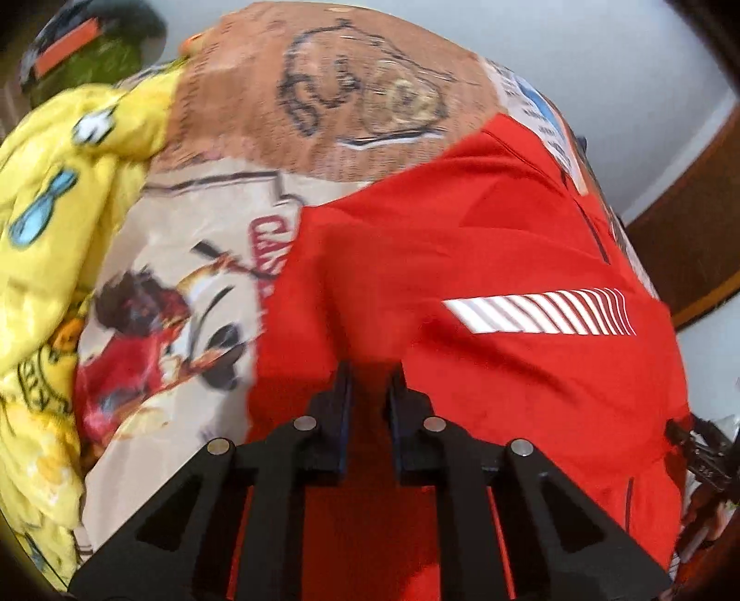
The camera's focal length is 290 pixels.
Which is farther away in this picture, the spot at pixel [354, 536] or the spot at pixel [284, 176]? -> That would be the spot at pixel [284, 176].
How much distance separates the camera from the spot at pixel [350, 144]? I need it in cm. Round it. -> Looks like 28 cm.
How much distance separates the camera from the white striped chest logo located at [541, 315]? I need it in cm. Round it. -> 15 cm or so.
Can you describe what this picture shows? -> A black two-fingered gripper is in front of a red garment with white stripes, lying over printed fabric in beige and brown, with a yellow printed cloth to the left.
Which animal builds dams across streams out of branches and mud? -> Beavers build dams out of branches and mud.
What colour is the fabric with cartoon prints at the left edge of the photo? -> The fabric at the left edge is mainly yellow.
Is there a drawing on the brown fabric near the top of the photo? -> Yes, the brown fabric has a dark line drawing on it.
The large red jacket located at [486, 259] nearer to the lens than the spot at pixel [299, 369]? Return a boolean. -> false
